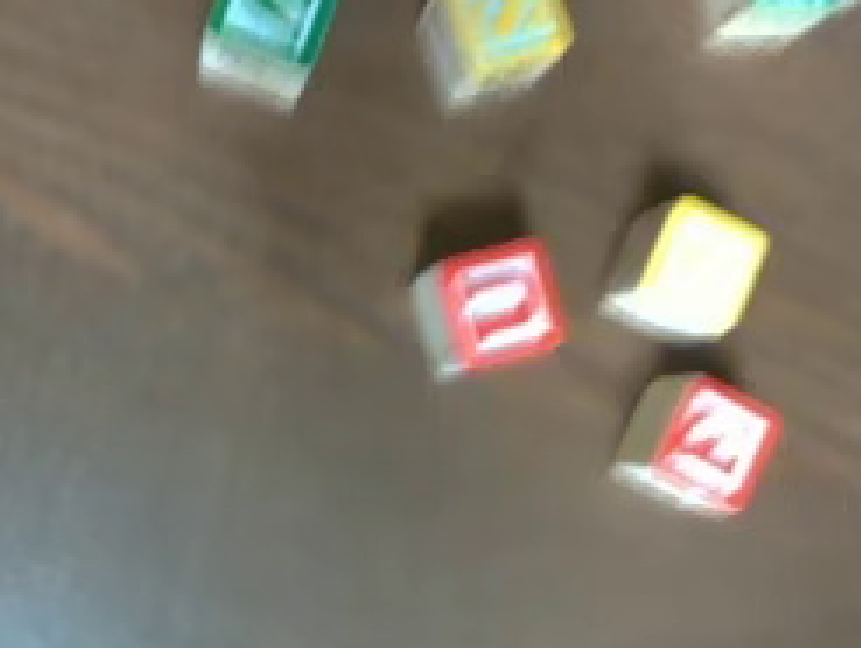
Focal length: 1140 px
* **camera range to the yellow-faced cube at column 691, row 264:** 13 in
